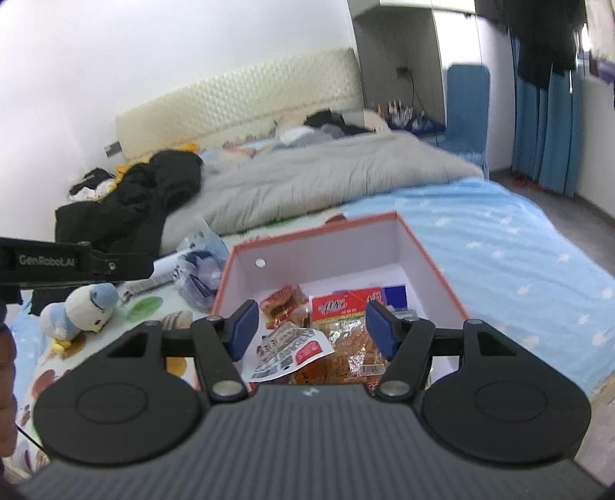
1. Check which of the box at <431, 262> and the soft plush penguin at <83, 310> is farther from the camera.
the soft plush penguin
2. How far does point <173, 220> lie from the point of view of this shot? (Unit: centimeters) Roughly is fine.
77 cm
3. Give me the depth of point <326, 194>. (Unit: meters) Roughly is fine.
0.78 m
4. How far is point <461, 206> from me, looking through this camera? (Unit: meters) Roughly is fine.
0.66 m
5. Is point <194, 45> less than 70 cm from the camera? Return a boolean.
false
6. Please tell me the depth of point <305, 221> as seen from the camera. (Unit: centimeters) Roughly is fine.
76 cm
